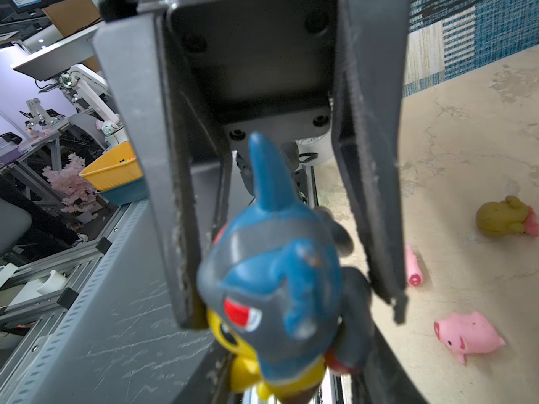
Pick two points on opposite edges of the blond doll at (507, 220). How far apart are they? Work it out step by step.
Actual size ≈ 4.0 cm
Opposite edges: (507, 196), (507, 234)
Size in pixels = 234 - 196 = 38 px
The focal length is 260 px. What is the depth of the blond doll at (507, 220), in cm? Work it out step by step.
Distance = focal length × actual size / size in pixels = 260 × 4.0 / 38 = 27.4 cm
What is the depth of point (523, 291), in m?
0.247
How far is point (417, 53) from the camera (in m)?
0.619
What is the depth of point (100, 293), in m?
0.492
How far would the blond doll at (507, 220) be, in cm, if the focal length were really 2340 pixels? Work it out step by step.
Distance = focal length × actual size / size in pixels = 2340 × 4.0 / 38 = 246.3 cm
